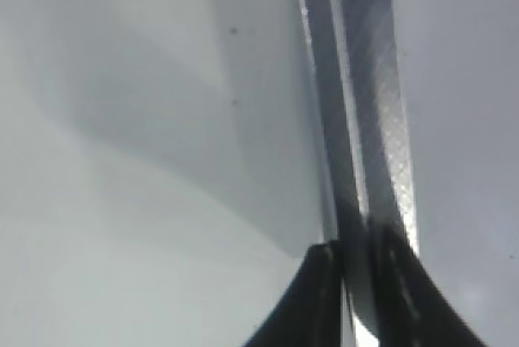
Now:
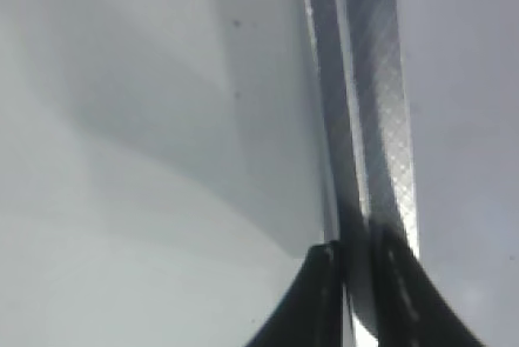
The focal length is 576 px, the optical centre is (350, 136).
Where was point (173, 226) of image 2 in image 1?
[183, 231]
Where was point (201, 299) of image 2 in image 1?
[211, 303]
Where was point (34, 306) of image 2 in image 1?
[47, 310]
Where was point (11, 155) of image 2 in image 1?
[25, 162]
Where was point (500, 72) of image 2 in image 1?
[508, 77]
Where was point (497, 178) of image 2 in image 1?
[505, 182]
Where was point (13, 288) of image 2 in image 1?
[27, 293]
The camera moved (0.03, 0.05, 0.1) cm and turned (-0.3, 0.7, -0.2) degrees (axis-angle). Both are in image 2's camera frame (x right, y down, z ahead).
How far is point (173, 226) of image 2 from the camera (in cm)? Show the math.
In image 1: (183, 231)
Lens distortion: small
Corrected for the turn = (183, 231) rotated by (0.3, -0.7, 0.2) degrees = (175, 228)
Parallax in x = 175 - 173 = 2 px, too small to triangulate
Depth by eye ≈ 12.9 cm
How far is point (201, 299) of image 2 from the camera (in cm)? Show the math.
In image 1: (211, 303)
Lens distortion: small
Corrected for the turn = (211, 303) rotated by (0.3, -0.7, 0.2) degrees = (203, 300)
Parallax in x = 203 - 201 = 2 px, too small to triangulate
Depth by eye ≈ 13.8 cm
